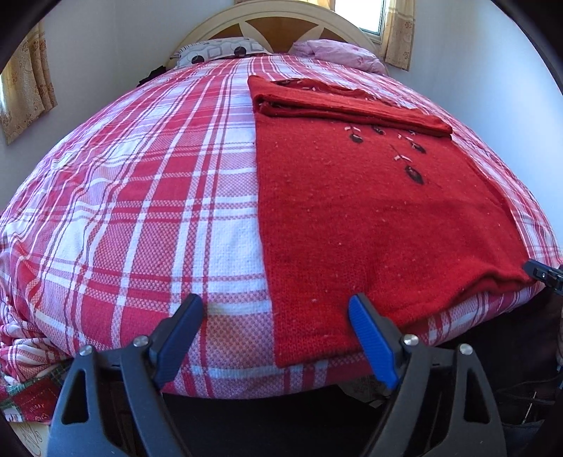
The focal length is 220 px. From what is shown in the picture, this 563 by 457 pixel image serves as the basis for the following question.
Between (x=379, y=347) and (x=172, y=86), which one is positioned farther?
(x=172, y=86)

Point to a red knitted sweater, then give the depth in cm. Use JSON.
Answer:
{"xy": [369, 210], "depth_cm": 15.4}

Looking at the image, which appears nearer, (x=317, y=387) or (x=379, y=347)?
(x=379, y=347)

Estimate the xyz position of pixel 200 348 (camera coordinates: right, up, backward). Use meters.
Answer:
(-0.041, -0.059, -0.102)

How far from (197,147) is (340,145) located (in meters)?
0.159

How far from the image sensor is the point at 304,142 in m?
0.213

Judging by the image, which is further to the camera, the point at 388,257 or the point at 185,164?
the point at 185,164

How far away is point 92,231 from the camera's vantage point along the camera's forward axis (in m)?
0.136

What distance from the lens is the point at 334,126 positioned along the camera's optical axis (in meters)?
0.254

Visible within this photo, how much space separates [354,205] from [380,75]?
4.919 feet

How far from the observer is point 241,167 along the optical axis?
0.621 ft

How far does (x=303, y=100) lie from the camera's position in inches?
10.64

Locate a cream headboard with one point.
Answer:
(281, 21)

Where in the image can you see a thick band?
(334,102)

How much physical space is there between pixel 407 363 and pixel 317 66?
1.133 m

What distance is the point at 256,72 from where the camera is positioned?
57.8 centimetres

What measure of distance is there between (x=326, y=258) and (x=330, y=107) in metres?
0.257

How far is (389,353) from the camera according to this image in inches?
2.44

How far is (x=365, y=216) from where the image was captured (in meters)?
0.150

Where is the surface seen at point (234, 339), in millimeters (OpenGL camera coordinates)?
(-22, -54, -106)
